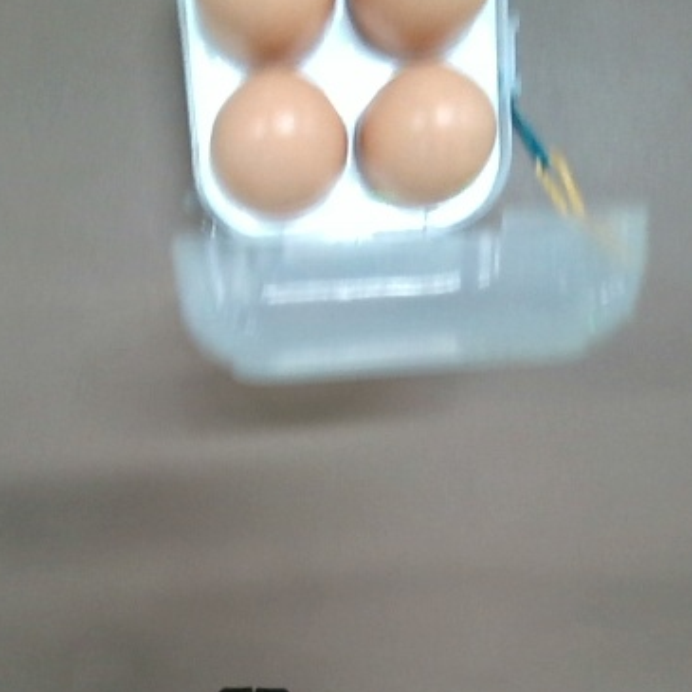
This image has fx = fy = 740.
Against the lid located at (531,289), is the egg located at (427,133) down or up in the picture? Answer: Up.
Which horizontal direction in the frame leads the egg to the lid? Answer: Right.
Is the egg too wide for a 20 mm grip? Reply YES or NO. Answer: YES.
